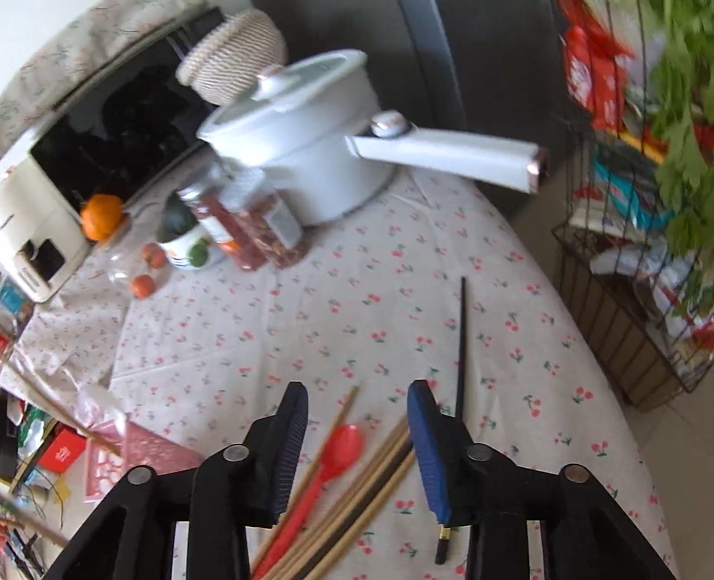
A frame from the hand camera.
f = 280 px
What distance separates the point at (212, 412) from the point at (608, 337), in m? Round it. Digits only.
0.53
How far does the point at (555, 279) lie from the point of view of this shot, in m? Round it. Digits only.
0.48
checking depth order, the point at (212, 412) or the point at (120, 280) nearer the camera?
point at (212, 412)
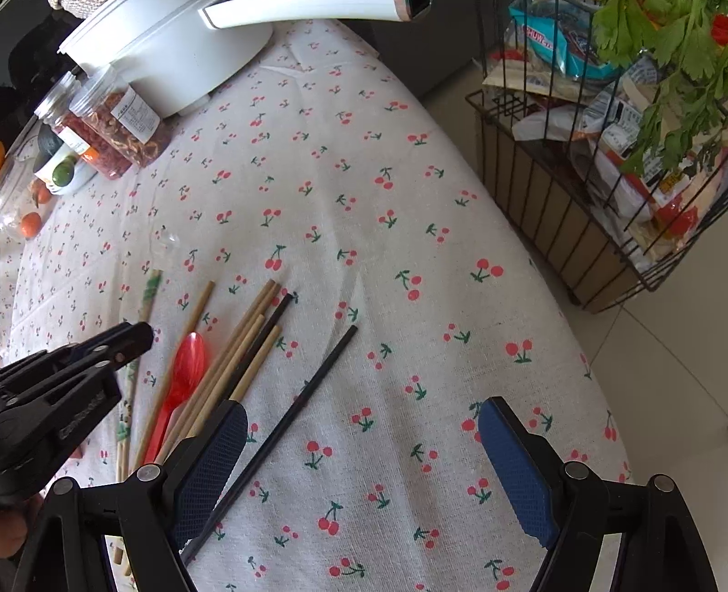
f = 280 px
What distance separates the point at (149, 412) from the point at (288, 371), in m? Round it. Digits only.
0.12
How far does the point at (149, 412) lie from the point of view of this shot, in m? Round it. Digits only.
0.19
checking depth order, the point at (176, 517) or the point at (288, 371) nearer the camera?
point at (176, 517)
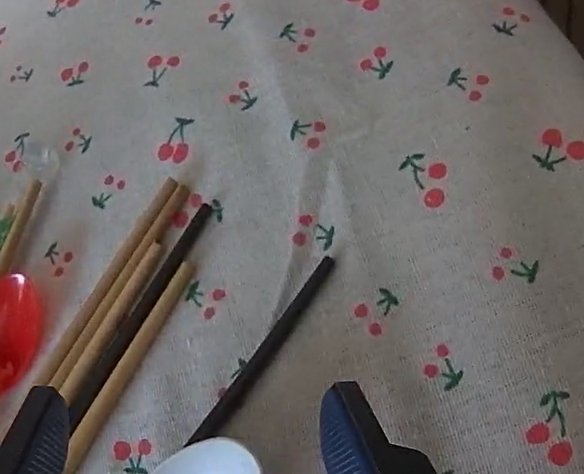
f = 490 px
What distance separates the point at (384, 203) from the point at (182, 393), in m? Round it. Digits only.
0.08
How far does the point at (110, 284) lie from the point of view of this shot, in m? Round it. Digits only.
0.19
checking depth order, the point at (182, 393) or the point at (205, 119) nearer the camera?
point at (182, 393)
